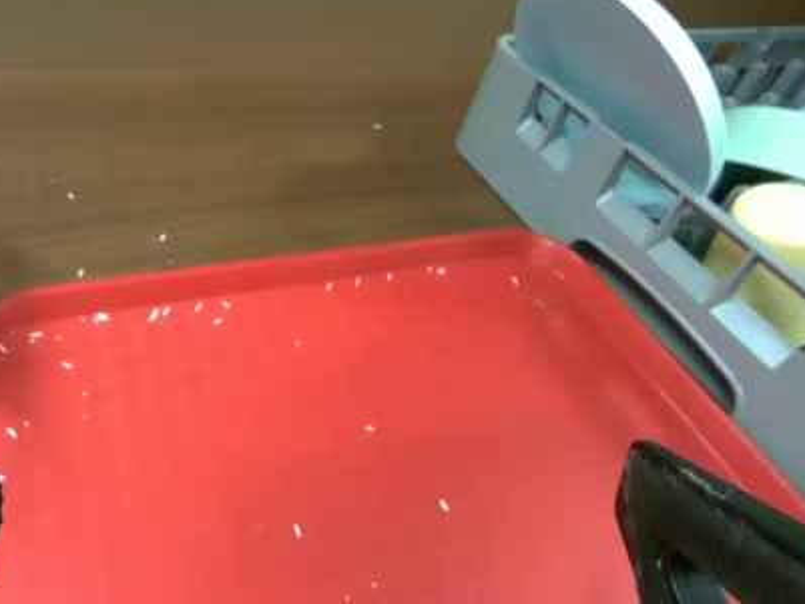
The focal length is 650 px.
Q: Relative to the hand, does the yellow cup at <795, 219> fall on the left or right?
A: right
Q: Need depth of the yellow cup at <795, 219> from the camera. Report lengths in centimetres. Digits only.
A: 36.8
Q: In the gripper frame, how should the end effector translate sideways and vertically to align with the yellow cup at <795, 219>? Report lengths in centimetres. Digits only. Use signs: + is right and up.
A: [27.9, -7.7]
